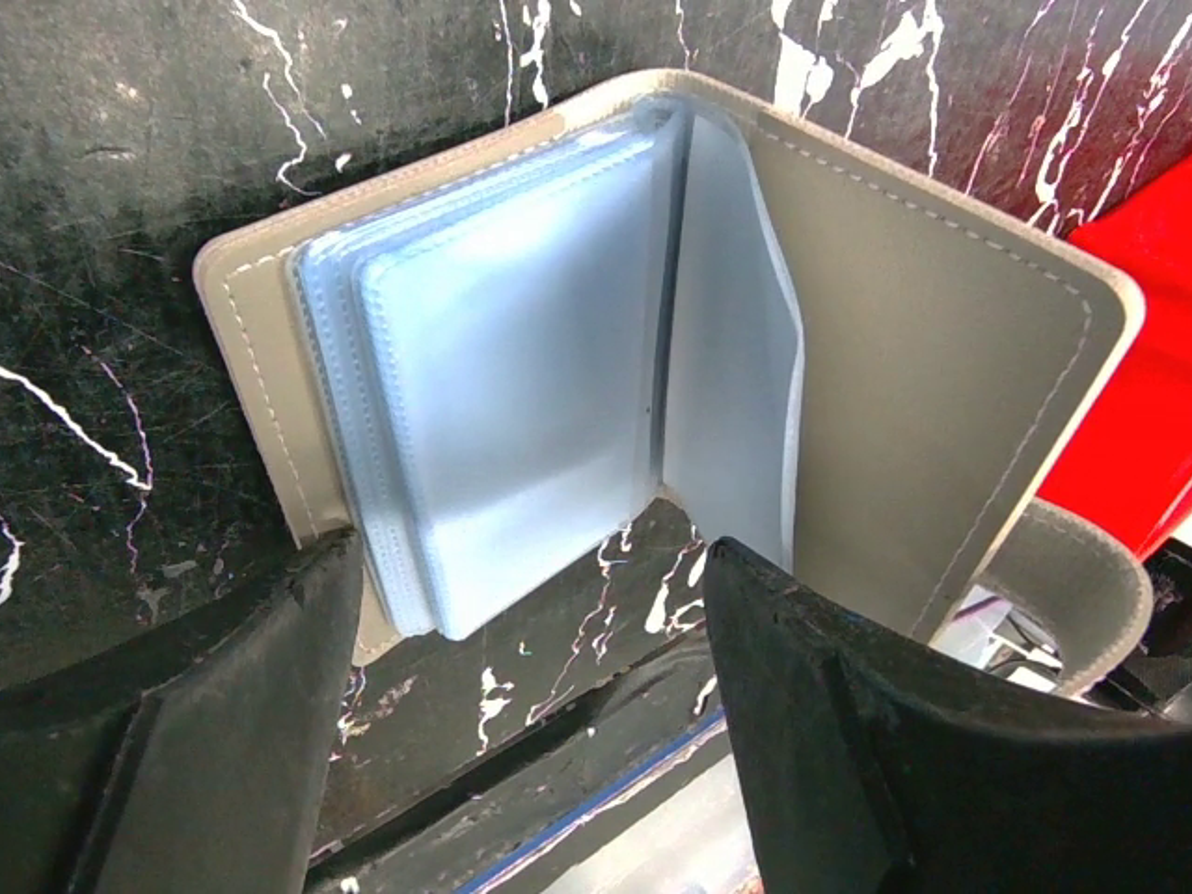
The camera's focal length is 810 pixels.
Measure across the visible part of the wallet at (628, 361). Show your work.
Actual size ~ 11.6 cm
Edge pixels: (233, 377), (1126, 342)
Size in pixels = sqrt((1126 - 233)**2 + (377 - 342)**2) = 894 px
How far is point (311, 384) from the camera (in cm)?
12.0
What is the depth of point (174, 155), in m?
0.10
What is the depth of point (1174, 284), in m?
0.25
